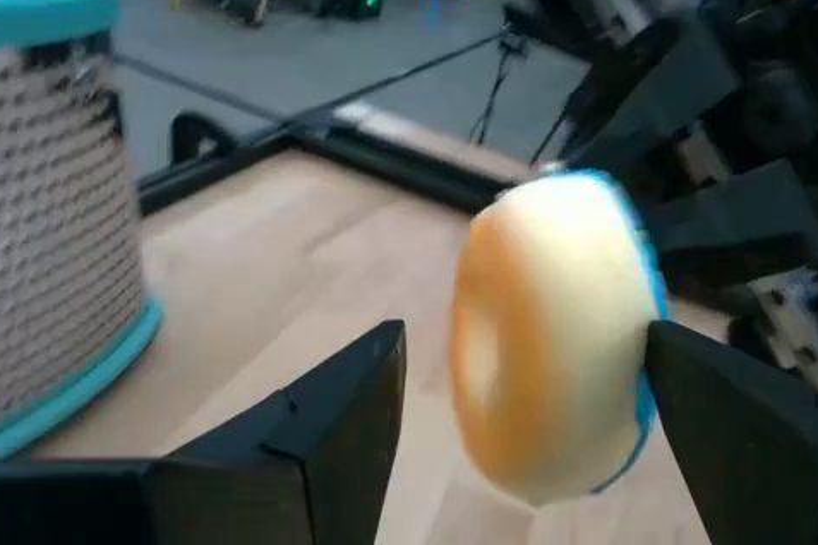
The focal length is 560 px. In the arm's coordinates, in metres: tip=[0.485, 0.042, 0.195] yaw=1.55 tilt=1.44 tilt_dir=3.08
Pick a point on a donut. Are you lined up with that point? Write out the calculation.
Donut: at (558, 331)
Going straight down, the gripper lands at: (525, 339)
Error right in the image ≈ 0.005 m
Error up in the image ≈ -0.003 m
Image right, in the arm's axes = (cos(yaw), sin(yaw)) = (cos(1.55), sin(1.55)) = (0.021, 1.000)
Image up, in the arm's axes = (-sin(yaw), cos(yaw)) = (-1.000, 0.021)
Move = error right * image right + error up * image up = 0.005 * (0.021, 1.000) + (-0.003) * (-1.000, 0.021) = (0.003, 0.005) m
Target = tip + move = (0.485, 0.042) + (0.003, 0.005) = (0.488, 0.047) m
Distance to move = sqrt(0.003^2 + 0.005^2) = 0.006 m
Lined up (within 0.02 m)? 0.006 < 0.02, so yes
